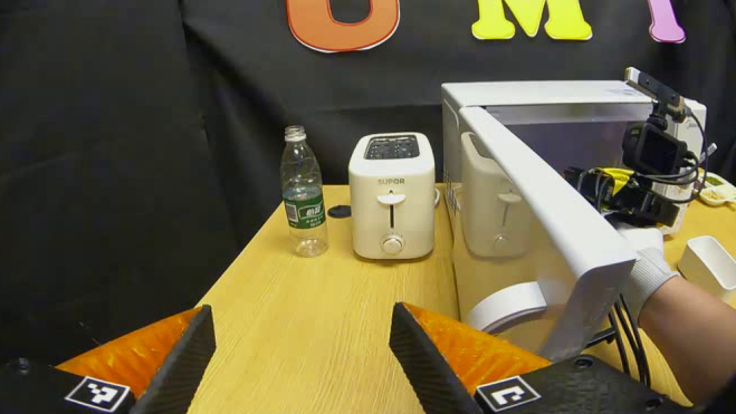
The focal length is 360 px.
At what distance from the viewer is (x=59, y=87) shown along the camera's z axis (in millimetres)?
444

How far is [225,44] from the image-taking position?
68.6 cm

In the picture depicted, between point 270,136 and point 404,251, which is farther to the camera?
point 270,136

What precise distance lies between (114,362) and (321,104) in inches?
31.06

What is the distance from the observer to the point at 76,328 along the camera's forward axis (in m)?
0.554

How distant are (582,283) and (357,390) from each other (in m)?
0.264

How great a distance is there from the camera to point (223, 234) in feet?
2.931

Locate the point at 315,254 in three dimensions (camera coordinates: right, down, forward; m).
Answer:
(-0.078, 0.085, 0.539)

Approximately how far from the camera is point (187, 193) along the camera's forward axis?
767mm

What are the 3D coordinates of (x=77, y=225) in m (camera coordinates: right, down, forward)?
(-0.571, 0.070, 0.542)

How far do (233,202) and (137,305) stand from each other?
0.405 meters

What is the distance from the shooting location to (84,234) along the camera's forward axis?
1.831 feet

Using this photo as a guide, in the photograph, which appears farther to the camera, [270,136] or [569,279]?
[270,136]

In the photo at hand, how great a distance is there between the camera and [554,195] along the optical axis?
0.177 meters

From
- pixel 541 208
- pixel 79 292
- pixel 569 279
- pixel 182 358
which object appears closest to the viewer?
pixel 182 358

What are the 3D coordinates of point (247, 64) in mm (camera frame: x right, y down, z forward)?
(-272, -370, 721)

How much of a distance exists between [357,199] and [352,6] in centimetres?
55.1

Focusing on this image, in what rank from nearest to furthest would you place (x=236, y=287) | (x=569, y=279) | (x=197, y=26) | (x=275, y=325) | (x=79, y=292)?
(x=569, y=279)
(x=275, y=325)
(x=236, y=287)
(x=79, y=292)
(x=197, y=26)

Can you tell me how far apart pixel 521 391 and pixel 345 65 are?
811 millimetres

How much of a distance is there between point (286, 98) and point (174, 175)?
0.335 meters

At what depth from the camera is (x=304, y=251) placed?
0.534 m

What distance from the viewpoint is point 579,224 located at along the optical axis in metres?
0.145
